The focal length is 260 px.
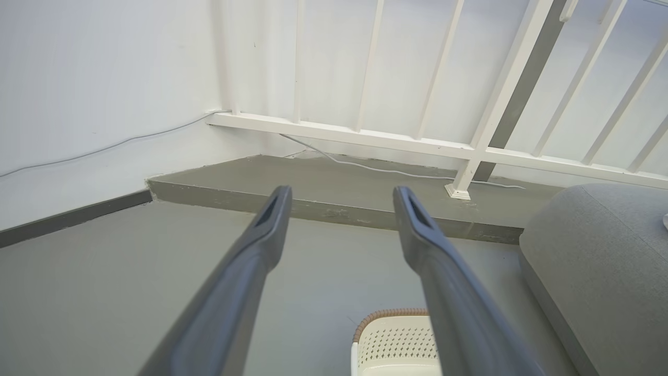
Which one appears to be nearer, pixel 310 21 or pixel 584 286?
pixel 584 286

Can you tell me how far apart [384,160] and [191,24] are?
786mm

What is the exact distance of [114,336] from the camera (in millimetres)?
465

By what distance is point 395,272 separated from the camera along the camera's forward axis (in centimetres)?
68.1

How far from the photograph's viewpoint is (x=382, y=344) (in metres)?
0.466

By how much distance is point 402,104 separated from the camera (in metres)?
0.986

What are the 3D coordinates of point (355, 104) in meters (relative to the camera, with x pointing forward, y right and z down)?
(0.990, 0.088, -0.289)

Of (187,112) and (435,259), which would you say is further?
(187,112)

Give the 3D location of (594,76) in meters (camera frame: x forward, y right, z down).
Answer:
(0.849, 0.926, -0.363)

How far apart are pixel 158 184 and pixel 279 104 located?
474mm

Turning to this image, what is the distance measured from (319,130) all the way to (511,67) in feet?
1.829

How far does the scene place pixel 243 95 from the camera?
0.814 m

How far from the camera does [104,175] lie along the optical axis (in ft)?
2.203

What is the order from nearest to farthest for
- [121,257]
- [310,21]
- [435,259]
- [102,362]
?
[435,259]
[102,362]
[121,257]
[310,21]

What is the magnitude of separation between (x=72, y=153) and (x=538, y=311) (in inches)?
48.51

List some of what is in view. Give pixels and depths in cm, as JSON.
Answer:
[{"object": "white wall", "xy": [78, 93], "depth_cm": 55.2}]

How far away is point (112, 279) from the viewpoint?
56.0 centimetres

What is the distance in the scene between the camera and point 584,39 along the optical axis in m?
0.788
